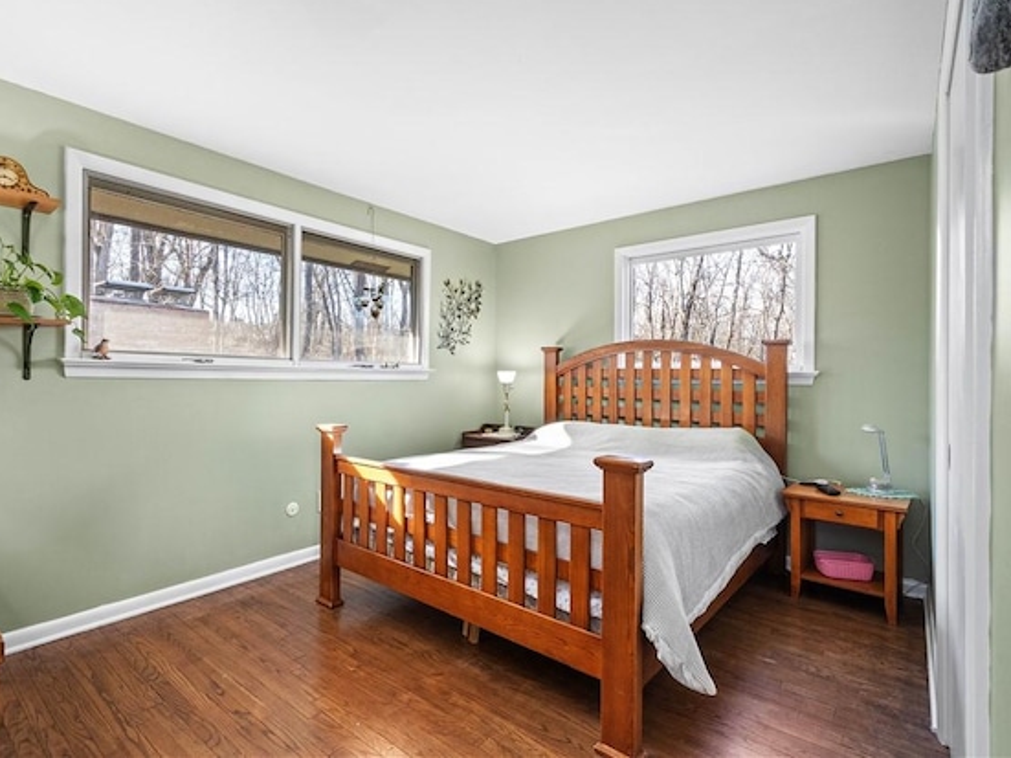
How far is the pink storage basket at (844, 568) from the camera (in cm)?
278.7
